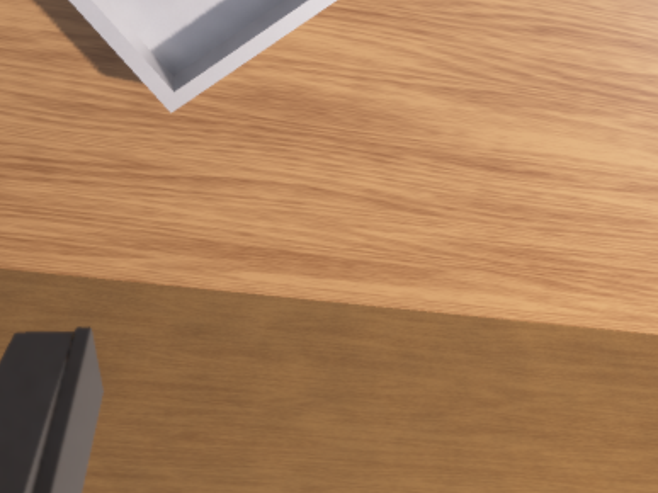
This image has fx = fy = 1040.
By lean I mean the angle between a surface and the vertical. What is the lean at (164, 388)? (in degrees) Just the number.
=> 0
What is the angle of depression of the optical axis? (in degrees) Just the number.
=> 53
